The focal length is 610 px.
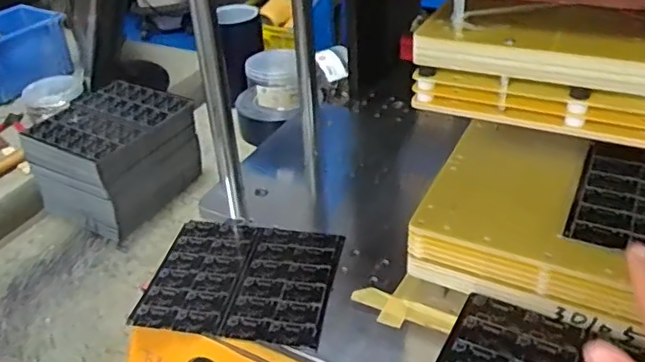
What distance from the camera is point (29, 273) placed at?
678 mm

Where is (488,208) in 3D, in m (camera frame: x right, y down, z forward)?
(0.127, 0.021, 0.480)

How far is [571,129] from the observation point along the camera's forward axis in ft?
1.235

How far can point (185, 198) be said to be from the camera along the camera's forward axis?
779 millimetres

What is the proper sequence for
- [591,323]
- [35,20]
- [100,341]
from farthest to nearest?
[35,20]
[100,341]
[591,323]

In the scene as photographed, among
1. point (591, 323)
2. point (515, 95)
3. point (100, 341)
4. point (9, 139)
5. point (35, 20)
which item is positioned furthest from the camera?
point (35, 20)

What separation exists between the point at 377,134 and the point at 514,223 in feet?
1.122

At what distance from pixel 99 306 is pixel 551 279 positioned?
44.5cm

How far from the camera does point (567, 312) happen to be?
1.461 ft

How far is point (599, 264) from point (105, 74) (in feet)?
2.335

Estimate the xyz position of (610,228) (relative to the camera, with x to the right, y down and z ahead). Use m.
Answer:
(0.205, 0.033, 0.450)

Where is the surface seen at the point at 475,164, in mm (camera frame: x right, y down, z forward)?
(130, -15, 531)

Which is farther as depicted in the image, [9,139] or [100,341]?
[9,139]

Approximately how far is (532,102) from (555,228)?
119 mm

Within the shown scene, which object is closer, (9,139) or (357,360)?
(357,360)

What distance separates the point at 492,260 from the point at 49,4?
114.2 cm

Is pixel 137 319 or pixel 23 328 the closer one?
pixel 137 319

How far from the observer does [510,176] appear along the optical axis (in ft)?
1.681

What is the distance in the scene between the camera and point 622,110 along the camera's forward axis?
0.360 metres

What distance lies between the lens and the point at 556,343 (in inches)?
16.72

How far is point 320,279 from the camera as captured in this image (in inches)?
21.38

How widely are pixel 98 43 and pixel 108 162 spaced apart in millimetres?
268

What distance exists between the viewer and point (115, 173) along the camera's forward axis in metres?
0.661
